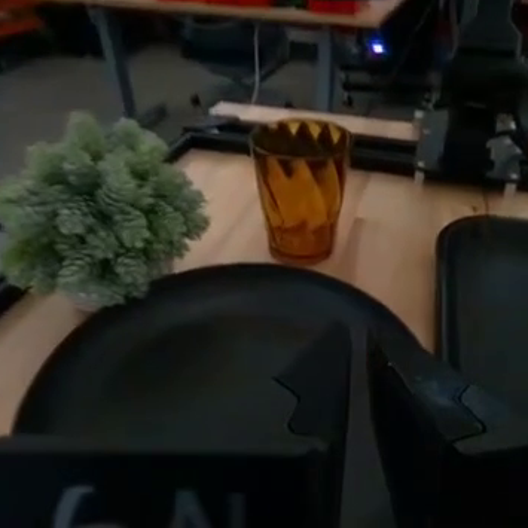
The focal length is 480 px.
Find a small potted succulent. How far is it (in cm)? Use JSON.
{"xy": [101, 216], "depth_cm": 31.4}
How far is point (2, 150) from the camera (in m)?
2.654
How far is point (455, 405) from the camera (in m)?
0.068
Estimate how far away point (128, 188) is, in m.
0.318
